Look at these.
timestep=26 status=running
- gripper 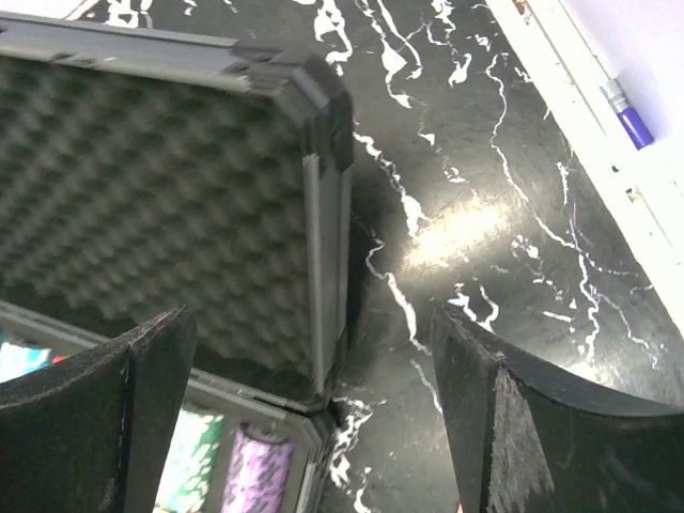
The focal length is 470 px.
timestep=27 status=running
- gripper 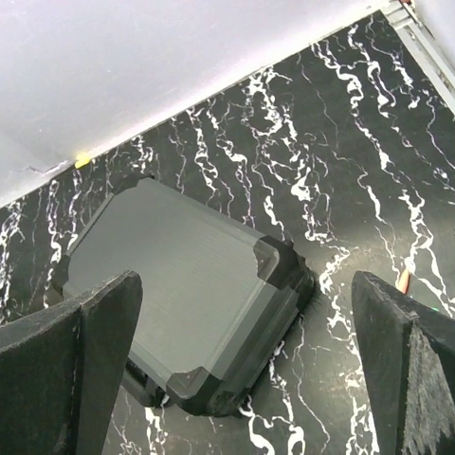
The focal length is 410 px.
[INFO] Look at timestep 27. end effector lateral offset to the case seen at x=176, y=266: left by 99 millimeters
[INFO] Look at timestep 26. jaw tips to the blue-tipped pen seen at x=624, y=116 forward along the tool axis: 177 millimeters
